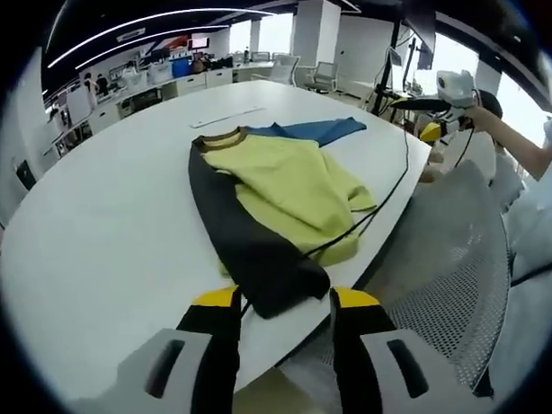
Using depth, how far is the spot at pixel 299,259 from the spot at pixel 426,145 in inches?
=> 31.1
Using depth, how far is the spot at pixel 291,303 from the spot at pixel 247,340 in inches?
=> 2.7
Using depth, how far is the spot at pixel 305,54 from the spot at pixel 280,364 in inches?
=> 185.9
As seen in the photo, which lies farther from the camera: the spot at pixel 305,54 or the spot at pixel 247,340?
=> spot at pixel 305,54
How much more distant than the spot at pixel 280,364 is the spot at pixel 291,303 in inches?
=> 1.9
